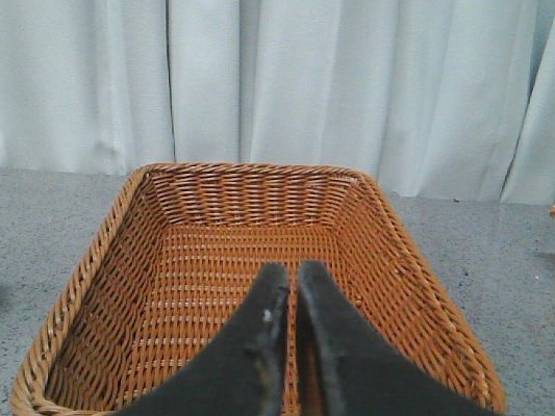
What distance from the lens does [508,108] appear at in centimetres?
60.7

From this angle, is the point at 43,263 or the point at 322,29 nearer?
the point at 43,263

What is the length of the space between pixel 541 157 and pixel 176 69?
1.529 ft

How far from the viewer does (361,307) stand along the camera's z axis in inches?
16.20

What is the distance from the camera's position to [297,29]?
0.578 meters

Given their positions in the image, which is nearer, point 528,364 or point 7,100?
point 528,364

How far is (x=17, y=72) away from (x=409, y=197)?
19.80 inches

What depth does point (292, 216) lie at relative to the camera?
21.16 inches

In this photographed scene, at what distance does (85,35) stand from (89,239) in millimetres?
245

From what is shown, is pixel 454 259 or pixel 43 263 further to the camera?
pixel 454 259

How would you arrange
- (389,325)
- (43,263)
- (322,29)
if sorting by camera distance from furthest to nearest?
(322,29), (43,263), (389,325)

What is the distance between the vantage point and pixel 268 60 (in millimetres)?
596

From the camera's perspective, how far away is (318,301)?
0.091 meters

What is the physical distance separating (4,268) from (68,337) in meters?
0.203

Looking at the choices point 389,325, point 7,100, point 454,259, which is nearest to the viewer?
point 389,325

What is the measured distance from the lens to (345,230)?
0.506 m

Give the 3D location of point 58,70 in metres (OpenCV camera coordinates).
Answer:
(-0.256, -0.162, 0.606)

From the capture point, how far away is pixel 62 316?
29.7 centimetres

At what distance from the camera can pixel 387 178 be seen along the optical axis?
2.224ft

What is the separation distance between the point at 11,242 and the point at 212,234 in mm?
186

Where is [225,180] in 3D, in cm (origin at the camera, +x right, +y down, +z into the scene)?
(-5.3, -2.8, 52.6)

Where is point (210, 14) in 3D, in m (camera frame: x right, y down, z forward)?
(-0.074, -0.216, 0.564)

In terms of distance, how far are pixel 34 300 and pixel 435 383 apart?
0.411 m
